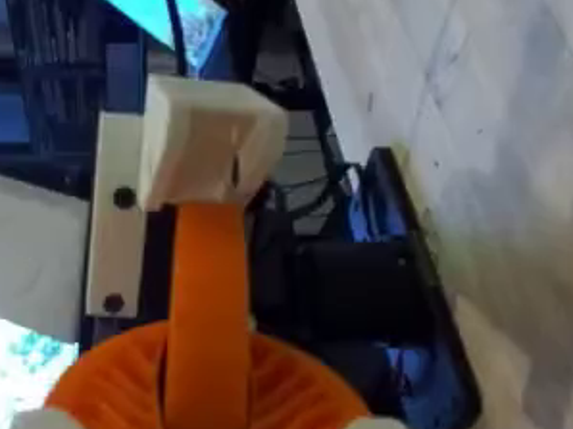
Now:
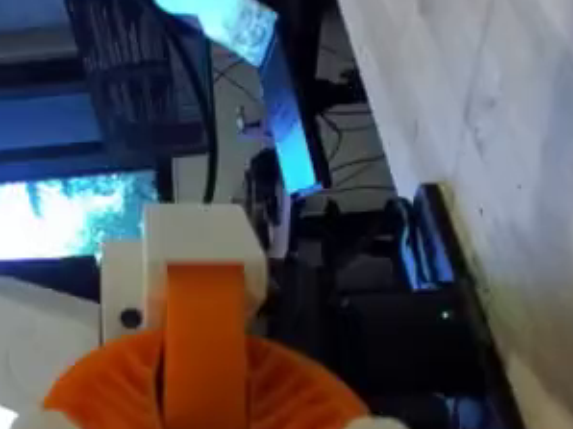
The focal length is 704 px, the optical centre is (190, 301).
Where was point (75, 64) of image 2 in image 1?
[8, 61]
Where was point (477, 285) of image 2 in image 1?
[428, 237]
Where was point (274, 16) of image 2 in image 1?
[222, 14]
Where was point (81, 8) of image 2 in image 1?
[21, 2]
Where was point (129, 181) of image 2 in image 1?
hidden
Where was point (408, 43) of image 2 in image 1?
[367, 19]
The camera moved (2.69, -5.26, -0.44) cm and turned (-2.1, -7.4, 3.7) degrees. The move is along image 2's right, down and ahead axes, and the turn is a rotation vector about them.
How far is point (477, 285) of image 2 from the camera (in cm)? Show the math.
Same point in image 1: (428, 237)
Lens distortion: small
Without the rotation = (428, 237) rotated by (2.1, 7.4, -3.7) degrees = (530, 187)
Parallax in y = 187 - 285 = -98 px
Pixels from centre = 187 - 301 = -114 px
Depth = (focal length * move down - pixels from centre * move ahead) / parallax = (704 * (-5.26) - (-114) * (-0.44)) / (-98) = (-3703.04 - 50.16) / (-98) = -3753.2 / (-98) = 38.3 cm
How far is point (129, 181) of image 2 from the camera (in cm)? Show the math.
Same point in image 1: hidden, so can't triangulate
Depth by eye ≈ 313.7 cm
